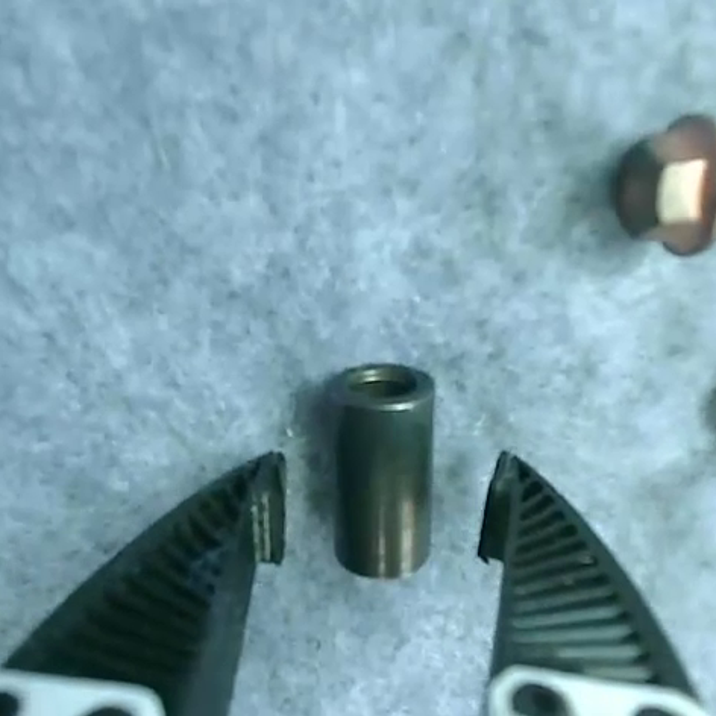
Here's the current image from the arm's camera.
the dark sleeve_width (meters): 0.016
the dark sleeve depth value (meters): 0.110
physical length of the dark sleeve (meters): 0.036
